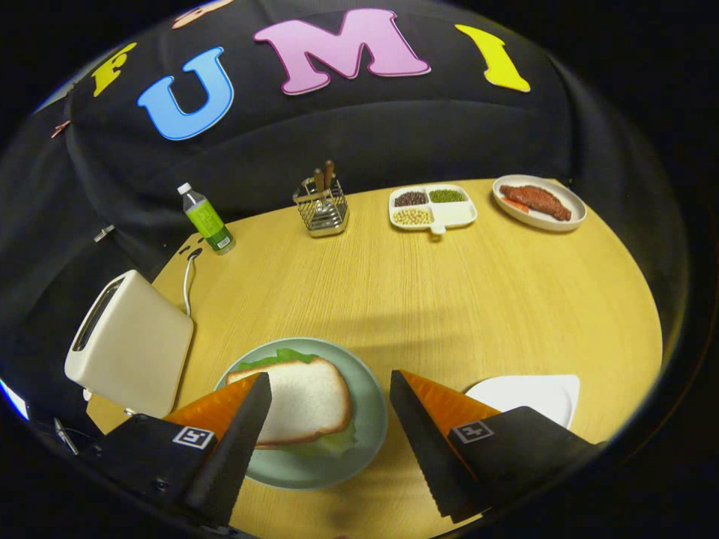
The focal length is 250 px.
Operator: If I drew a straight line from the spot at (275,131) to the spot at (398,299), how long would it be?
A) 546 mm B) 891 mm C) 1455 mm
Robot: A) 546 mm
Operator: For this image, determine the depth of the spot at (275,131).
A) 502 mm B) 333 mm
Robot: A) 502 mm
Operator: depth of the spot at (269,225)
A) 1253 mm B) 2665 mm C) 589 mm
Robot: C) 589 mm
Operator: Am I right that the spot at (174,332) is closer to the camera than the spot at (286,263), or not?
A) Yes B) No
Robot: A) Yes
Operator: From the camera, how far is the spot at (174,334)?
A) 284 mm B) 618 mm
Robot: A) 284 mm
